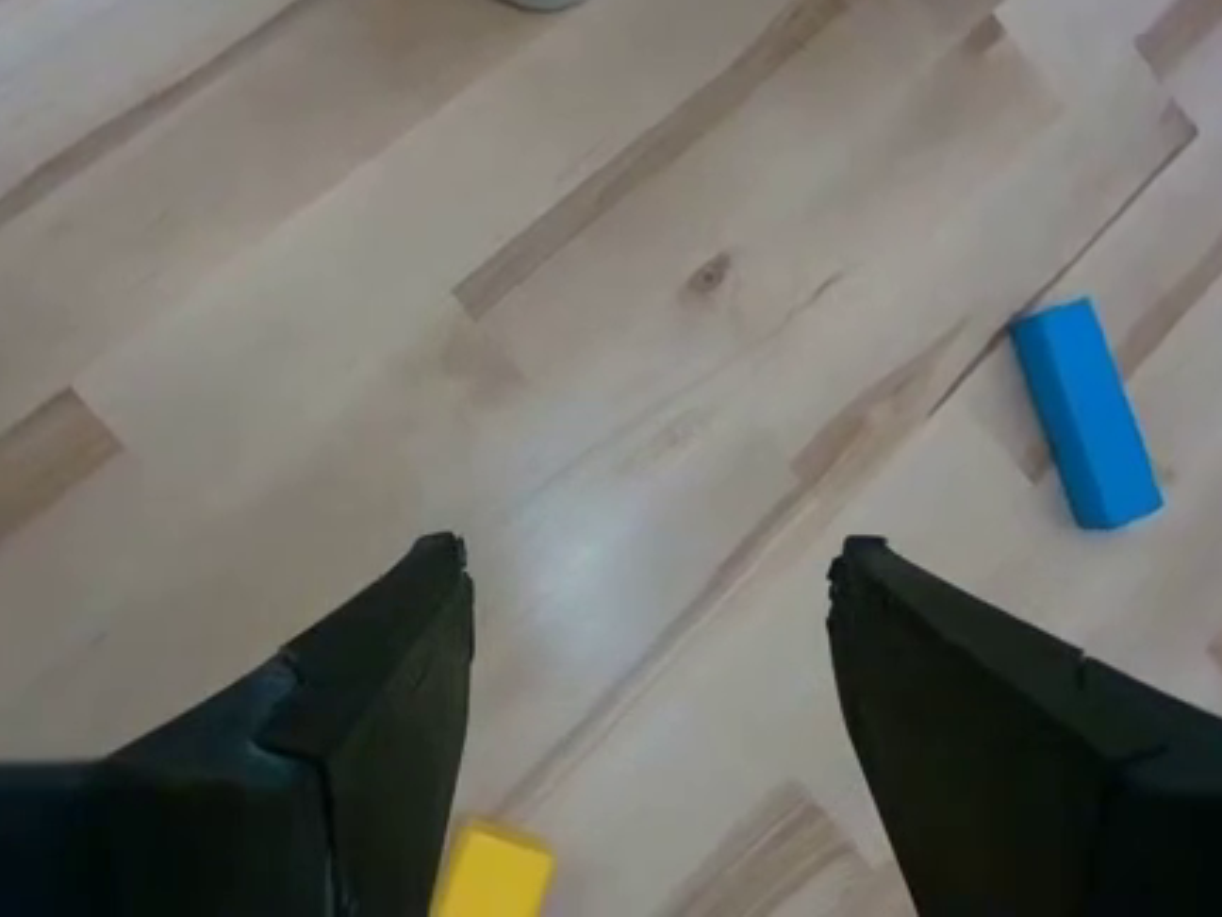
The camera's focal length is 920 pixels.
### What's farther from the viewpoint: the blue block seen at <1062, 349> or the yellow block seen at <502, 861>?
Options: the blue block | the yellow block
the blue block

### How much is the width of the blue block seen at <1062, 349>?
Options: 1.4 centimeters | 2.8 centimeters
2.8 centimeters

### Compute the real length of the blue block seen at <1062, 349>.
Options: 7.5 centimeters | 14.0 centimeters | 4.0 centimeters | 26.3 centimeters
7.5 centimeters

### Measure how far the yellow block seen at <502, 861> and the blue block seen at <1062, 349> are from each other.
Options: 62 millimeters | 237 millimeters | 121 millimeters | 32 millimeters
237 millimeters

